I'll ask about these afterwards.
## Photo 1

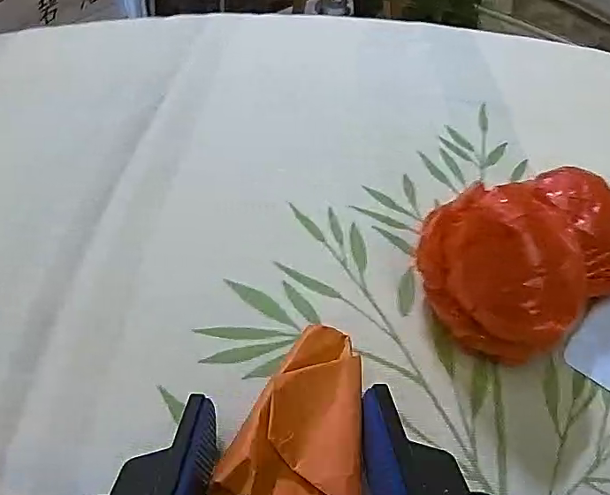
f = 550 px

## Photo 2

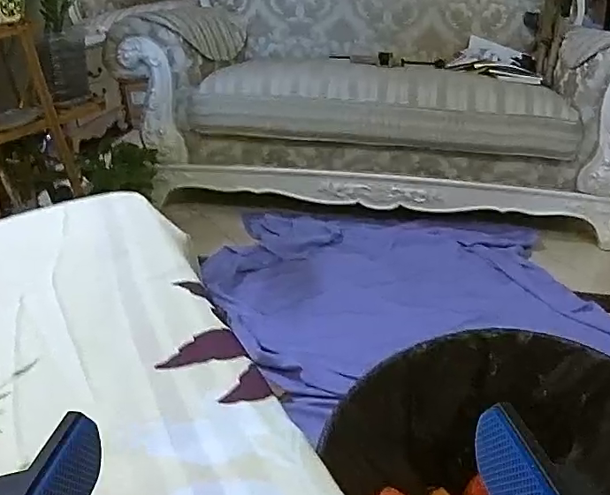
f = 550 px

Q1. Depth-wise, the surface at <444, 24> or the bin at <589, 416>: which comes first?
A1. bin at <589, 416>

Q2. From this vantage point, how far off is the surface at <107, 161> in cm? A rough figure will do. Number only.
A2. 164

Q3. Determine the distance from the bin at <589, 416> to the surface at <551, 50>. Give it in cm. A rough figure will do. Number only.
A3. 177

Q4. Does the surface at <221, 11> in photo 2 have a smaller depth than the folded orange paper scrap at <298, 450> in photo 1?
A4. Nope.

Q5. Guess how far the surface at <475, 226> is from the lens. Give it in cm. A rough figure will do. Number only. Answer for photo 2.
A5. 171

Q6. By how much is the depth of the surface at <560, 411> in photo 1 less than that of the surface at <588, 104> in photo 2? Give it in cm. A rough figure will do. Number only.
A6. 136

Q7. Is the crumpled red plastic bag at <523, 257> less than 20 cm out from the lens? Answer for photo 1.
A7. Yep.

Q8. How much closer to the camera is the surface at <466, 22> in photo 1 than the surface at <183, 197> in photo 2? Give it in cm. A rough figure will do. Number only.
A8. 58

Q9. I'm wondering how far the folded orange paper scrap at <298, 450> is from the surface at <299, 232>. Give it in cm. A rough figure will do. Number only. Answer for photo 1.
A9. 9

